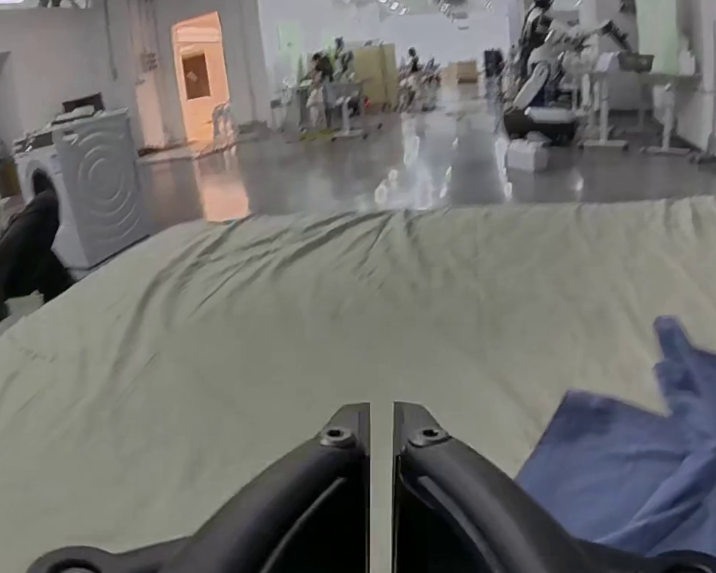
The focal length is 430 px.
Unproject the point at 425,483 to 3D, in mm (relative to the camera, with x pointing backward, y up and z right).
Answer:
(-81, -40, 13)

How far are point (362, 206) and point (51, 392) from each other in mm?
2542

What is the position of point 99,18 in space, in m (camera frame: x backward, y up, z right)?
(-5.684, 4.518, -4.720)

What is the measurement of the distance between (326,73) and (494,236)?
235.05 inches

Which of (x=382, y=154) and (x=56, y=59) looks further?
(x=56, y=59)

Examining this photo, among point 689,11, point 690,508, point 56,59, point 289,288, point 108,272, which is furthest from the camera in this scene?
point 56,59

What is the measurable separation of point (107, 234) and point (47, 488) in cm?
231.1

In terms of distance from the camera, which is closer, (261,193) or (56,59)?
(261,193)

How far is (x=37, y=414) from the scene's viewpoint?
1.587 feet

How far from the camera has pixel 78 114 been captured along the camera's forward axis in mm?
2121

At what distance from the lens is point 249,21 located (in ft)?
19.46

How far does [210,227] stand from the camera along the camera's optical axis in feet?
3.70

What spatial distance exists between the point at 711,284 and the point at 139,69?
314.01 inches

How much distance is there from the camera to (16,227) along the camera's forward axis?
1062 millimetres

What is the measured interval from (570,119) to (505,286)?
3.59m

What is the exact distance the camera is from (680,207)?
0.82 metres

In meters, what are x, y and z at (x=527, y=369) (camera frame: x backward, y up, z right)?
(-0.486, -0.105, 0.201)

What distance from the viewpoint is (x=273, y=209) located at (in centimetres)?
318.7

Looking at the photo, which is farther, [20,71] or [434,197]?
[20,71]

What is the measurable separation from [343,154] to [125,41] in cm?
485.1

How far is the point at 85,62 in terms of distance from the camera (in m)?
5.74

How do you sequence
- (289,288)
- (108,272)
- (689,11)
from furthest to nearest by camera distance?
(689,11) → (108,272) → (289,288)

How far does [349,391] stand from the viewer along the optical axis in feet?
1.65
